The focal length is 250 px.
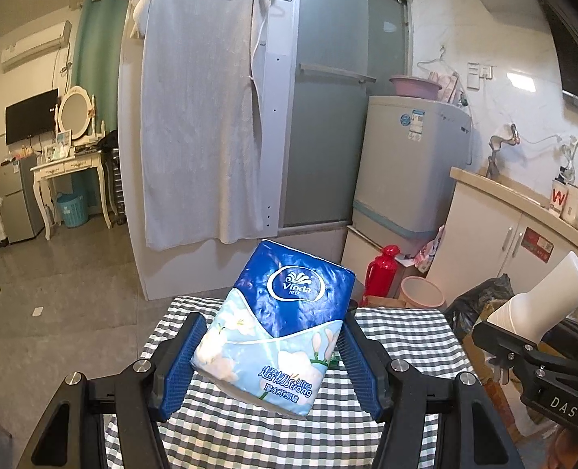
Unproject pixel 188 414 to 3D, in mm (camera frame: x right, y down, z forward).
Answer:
(-120, 221, 232)

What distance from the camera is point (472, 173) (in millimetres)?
857

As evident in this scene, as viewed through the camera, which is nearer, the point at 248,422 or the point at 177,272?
the point at 248,422

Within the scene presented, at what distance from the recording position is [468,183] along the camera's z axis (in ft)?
2.822

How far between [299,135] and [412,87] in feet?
2.225

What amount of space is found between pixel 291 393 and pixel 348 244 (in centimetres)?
148.5

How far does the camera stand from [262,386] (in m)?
0.080

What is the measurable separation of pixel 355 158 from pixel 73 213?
246.4 centimetres

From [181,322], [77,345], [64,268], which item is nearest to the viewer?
[181,322]

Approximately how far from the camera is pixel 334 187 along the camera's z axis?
1.386 m

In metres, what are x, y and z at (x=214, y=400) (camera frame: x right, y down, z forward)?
(-0.095, 0.219, 0.269)

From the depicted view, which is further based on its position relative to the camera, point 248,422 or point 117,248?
point 117,248

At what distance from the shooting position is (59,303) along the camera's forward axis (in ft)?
3.097

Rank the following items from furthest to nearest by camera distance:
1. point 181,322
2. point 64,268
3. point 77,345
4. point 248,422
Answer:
1. point 64,268
2. point 77,345
3. point 181,322
4. point 248,422

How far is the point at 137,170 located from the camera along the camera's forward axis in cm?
82.3

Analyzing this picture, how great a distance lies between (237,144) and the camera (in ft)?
3.148

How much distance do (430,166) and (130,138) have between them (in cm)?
123.3

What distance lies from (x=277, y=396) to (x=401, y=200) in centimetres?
118.7

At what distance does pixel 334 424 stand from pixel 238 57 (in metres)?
1.130

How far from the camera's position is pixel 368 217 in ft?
4.406

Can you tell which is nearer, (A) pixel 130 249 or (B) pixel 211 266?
(B) pixel 211 266

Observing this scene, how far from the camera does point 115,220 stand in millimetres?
1910

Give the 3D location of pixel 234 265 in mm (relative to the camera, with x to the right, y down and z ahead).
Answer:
(-277, 157, 1262)
